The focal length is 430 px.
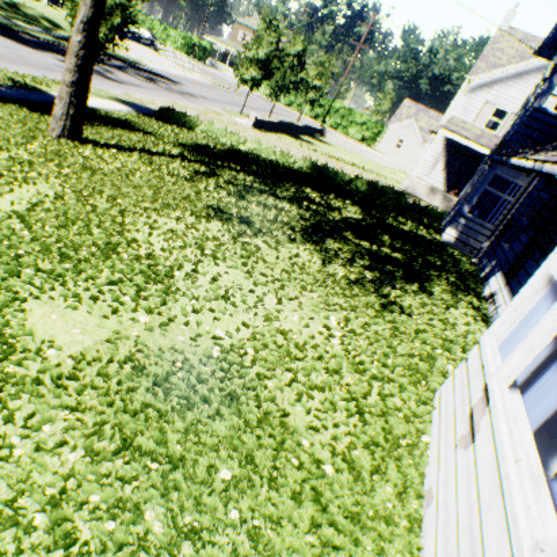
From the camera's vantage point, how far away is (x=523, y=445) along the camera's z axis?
11.1 feet

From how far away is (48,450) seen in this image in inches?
115

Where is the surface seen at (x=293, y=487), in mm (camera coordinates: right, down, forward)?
(103, 1675, 3489)

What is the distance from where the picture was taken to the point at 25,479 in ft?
8.74

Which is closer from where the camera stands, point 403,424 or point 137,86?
point 403,424

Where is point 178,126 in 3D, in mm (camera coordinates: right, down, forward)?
(-4677, -6961, 19593)

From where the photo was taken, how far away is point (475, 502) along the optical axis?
3.11 meters

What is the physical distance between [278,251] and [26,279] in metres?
4.68

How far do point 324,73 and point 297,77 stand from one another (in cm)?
813

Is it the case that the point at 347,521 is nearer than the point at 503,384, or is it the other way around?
the point at 347,521

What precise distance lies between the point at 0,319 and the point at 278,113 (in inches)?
1948

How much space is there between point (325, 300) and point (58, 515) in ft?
16.9

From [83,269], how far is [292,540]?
12.7 ft

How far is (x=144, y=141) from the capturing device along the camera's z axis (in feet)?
45.0

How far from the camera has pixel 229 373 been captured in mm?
4432

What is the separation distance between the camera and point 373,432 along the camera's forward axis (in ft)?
14.2

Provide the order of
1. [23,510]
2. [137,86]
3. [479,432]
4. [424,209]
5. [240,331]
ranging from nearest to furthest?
[23,510], [479,432], [240,331], [424,209], [137,86]

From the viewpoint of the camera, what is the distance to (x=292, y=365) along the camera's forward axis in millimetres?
4809

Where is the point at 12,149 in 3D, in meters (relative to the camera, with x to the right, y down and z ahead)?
(-5.62, -2.72, 8.60)

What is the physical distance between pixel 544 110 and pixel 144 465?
14.9m

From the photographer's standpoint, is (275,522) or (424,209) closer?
(275,522)

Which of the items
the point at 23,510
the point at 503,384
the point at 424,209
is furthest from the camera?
the point at 424,209

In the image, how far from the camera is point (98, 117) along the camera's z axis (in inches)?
598
